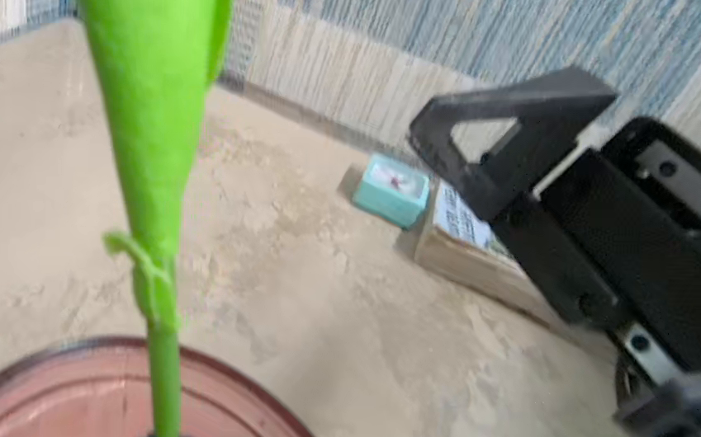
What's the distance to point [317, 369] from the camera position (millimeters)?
431 millimeters
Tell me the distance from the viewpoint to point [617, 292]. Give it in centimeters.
25.0 centimeters
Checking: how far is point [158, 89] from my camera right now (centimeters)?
6.0 centimeters
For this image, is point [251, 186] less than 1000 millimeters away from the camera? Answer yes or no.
yes
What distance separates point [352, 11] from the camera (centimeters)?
66.6 centimeters
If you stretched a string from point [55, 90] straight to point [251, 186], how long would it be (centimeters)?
25.3 centimeters
